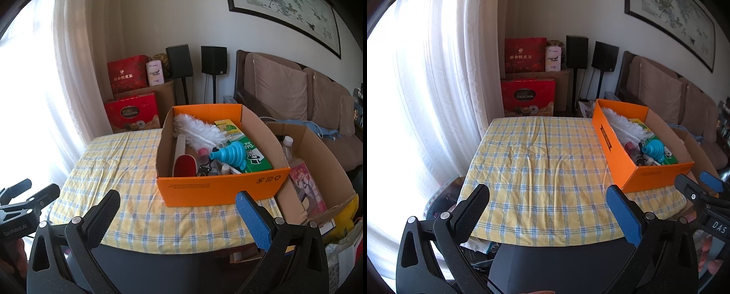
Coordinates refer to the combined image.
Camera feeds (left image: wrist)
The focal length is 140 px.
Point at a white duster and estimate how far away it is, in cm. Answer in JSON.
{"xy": [197, 129], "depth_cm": 37.5}
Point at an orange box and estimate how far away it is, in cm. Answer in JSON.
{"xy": [222, 187], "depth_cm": 21.5}
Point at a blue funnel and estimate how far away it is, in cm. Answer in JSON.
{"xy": [229, 156], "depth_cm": 28.7}
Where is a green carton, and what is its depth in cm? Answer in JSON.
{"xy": [254, 153], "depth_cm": 29.3}
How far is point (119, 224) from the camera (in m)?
0.240
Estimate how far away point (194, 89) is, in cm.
108.8
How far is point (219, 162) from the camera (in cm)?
33.1
